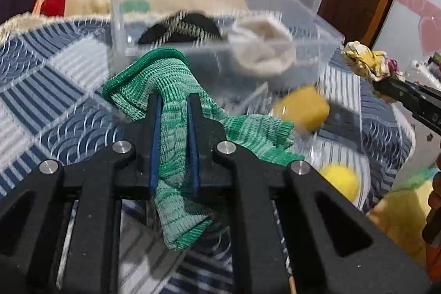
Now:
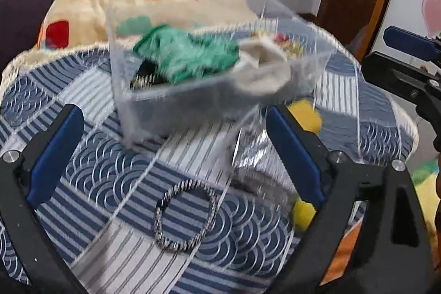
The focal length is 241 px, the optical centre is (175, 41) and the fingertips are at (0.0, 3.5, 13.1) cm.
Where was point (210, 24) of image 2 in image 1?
[212, 11]
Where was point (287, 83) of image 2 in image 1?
[292, 66]
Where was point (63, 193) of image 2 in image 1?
[40, 162]
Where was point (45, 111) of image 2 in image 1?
[33, 74]
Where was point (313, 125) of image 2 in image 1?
[321, 110]
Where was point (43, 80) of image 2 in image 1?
[34, 43]
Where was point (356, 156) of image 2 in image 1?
[359, 151]
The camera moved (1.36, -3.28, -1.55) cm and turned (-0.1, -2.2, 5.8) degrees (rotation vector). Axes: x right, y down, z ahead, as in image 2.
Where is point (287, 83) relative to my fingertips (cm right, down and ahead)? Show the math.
Same point in image 1: (292, 66)
Lens distortion: large, but it has little effect on this depth
Corrected for the turn = (292, 66) rotated by (0.1, 2.2, -5.8) degrees = (306, 53)
Parallax in y = 53 - 83 = -30 px
Pixels from centre = 53 - 41 = 12 px
Depth = (focal length × move down - pixels from centre × move ahead) / parallax = (241 × (-3.28) - 12 × (-1.55)) / (-30) = (-790.48 - (-18.6)) / (-30) = -771.88 / (-30) = 25.7 cm
Right of the camera ≈ 13.1 cm
Down from the camera ≈ 4.9 cm
Offset = (right, down, depth) - fingertips = (13.1, 4.9, 25.7) - (0.0, 3.5, 13.1) = (13.1, 1.4, 12.6) cm
Between the fingers? no
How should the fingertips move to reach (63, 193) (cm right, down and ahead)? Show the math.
Same point in image 1: (40, 162)
Lens distortion: too large to triangulate
Depth ≈ 17.0 cm
Right of the camera ≈ -10.3 cm
Down from the camera ≈ 14.0 cm
Offset = (right, down, depth) - fingertips = (-10.3, 14.0, 17.0) - (0.0, 3.5, 13.1) = (-10.3, 10.5, 3.9) cm
Between the fingers? no
